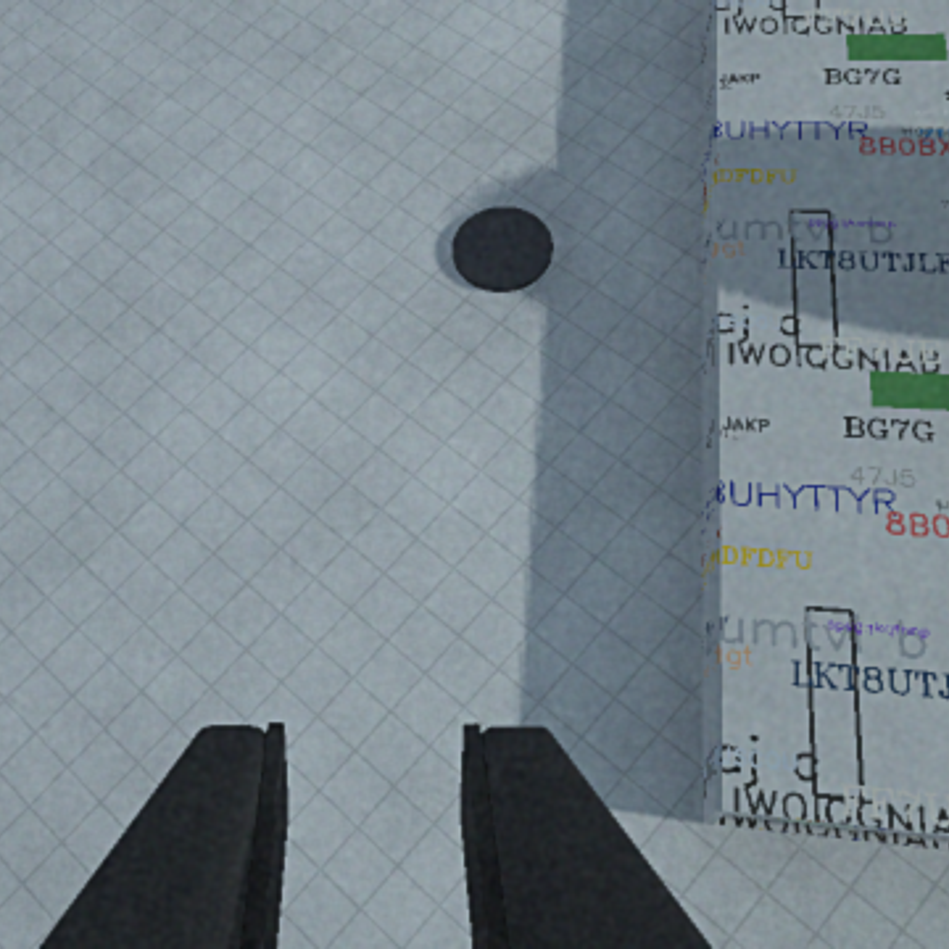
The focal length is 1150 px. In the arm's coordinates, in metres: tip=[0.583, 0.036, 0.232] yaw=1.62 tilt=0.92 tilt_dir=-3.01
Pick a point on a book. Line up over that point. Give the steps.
Book: pixel (947, 425)
Where the gripper would land, going straight down: (449, 907)
Gap right in the image ≈ 0.107 m
Gap up in the image ≈ 0.094 m
Image right, in the arm's axes = (cos(yaw), sin(yaw)) = (cos(1.62), sin(1.62)) = (-0.049, 0.999)
Image up, in the arm's axes = (-sin(yaw), cos(yaw)) = (-0.999, -0.049)
Move = gap right × image right + gap up × image up = 0.107 × (-0.049, 0.999) + 0.094 × (-0.999, -0.049) = (-0.099, 0.102) m
Goal = tip + move = (0.583, 0.036) + (-0.099, 0.102) = (0.484, 0.138) m
Distance to move = √((-0.099)² + 0.102²) = 0.142 m
Lined up before moving (within 0.02 m)? 0.142 ≥ 0.02, so no
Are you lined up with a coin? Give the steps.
Coin: pixel (502, 249)
Where the gripper would land, going straight down: (449, 907)
Gap right in the image ≈ 0.018 m
Gap up in the image ≈ 0.157 m
Image right, in the arm's axes = (cos(yaw), sin(yaw)) = (cos(1.62), sin(1.62)) = (-0.049, 0.999)
Image up, in the arm's axes = (-sin(yaw), cos(yaw)) = (-0.999, -0.049)
Move = gap right × image right + gap up × image up = 0.018 × (-0.049, 0.999) + 0.157 × (-0.999, -0.049) = (-0.158, 0.010) m
Goal = tip + move = (0.583, 0.036) + (-0.158, 0.010) = (0.425, 0.046) m
Distance to move = √((-0.158)² + 0.010²) = 0.158 m
Lined up (within 0.02 m)? 0.158 ≥ 0.02, so no
